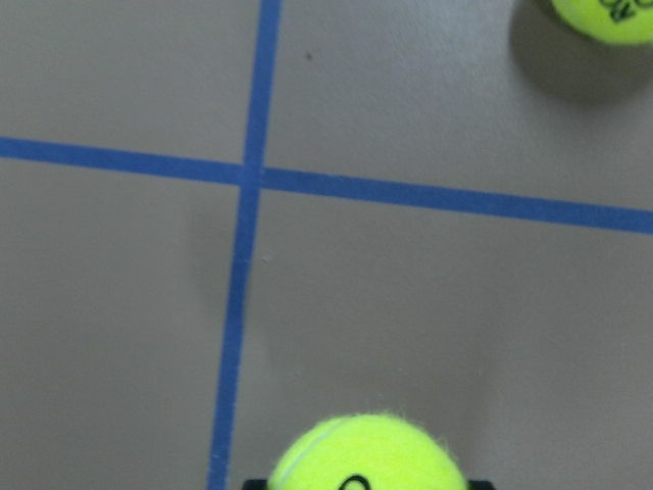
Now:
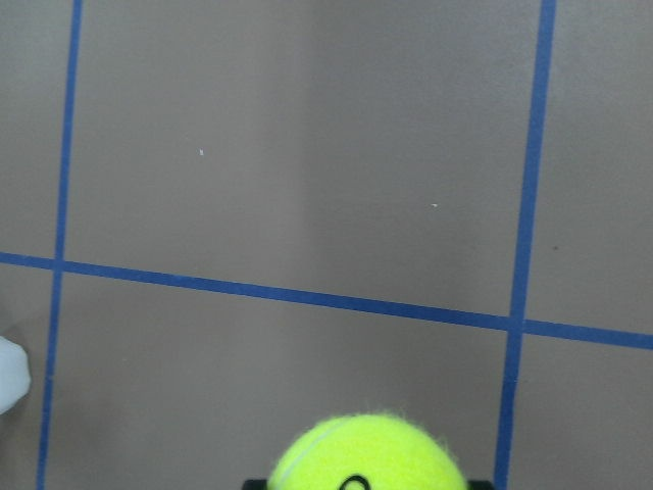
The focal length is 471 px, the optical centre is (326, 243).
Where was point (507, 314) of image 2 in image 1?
[240, 161]
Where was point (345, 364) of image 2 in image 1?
[7, 246]
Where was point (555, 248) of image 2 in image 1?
[309, 58]
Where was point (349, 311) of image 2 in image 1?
[13, 163]
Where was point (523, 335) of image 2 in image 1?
[262, 191]
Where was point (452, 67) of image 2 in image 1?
out of view
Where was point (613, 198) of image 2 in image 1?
out of view
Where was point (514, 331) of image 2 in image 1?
[249, 185]
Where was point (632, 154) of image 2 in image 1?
out of view
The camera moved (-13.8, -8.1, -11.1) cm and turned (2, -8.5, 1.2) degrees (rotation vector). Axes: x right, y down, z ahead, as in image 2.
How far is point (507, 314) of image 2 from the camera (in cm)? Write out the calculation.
Match in image 1: (240, 161)
Lens distortion: small
Corrected for the turn = (240, 161) rotated by (-2, 8.5, -1.2) degrees = (310, 180)
Parallax in x = 310 − 507 = -197 px
Pixels from centre = 310 − 326 = -16 px
Depth = (focal length × move right − pixels from centre × move ahead) ÷ parallax = (471 × (-13.8) − (-16) × (-11.1)) ÷ (-197) = (-6499.8 − 177.6) ÷ (-197) = -6677.4 ÷ (-197) = 33.9 cm
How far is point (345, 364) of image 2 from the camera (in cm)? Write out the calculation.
Match in image 1: (7, 246)
Lens distortion: small
Corrected for the turn = (7, 246) rotated by (-2, 8.5, -1.2) degrees = (100, 267)
Parallax in x = 100 − 345 = -245 px
Pixels from centre = 100 − 326 = -226 px
Depth = (focal length × move right − pixels from centre × move ahead) ÷ parallax = (471 × (-13.8) − (-226) × (-11.1)) ÷ (-245) = (-6499.8 − 2508.6) ÷ (-245) = -9008.4 ÷ (-245) = 36.8 cm
